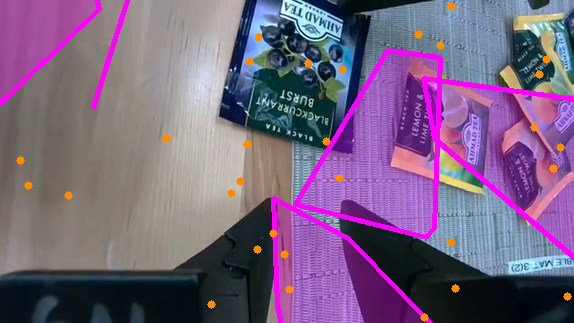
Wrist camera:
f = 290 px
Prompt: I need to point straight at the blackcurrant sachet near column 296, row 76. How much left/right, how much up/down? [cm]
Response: left by 0.7 centimetres, up by 4.8 centimetres

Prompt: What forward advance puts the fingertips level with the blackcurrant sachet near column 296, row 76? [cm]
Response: about 4.2 centimetres

